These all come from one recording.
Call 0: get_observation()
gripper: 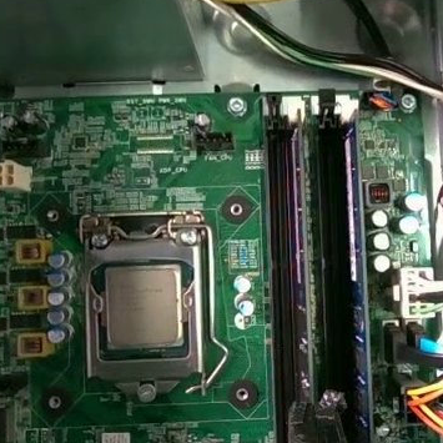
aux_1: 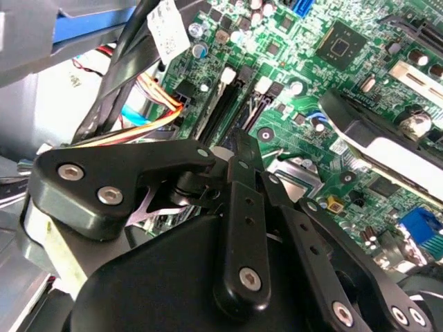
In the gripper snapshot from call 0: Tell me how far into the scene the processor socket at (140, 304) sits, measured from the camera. It's roughly 0.195 meters from the lens.
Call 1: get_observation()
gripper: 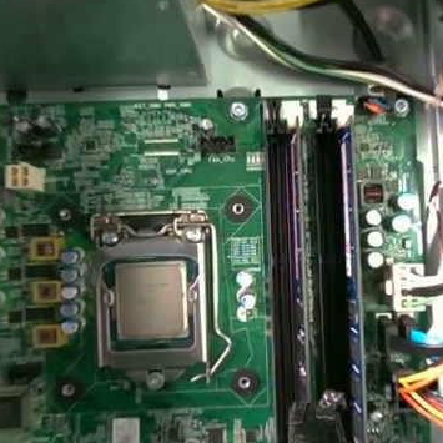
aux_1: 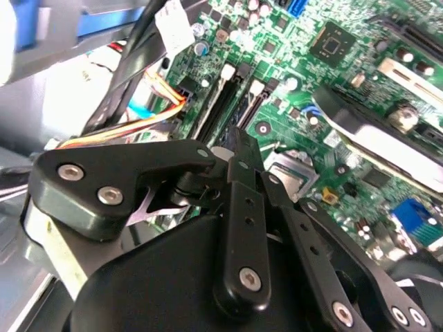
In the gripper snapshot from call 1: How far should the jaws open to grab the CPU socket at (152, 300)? About 0.049 meters across.
